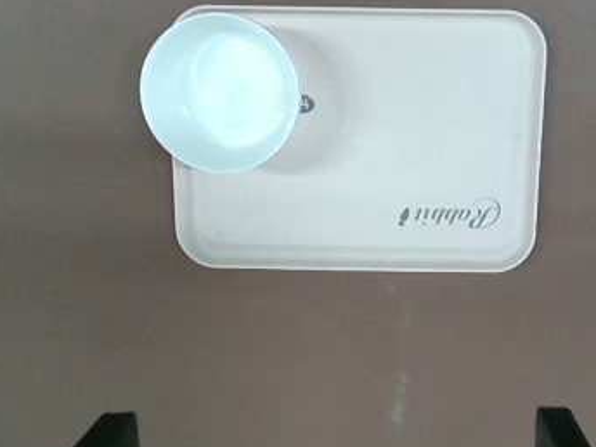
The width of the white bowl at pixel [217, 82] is 12.0cm.
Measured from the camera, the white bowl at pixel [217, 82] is 53.9cm away.
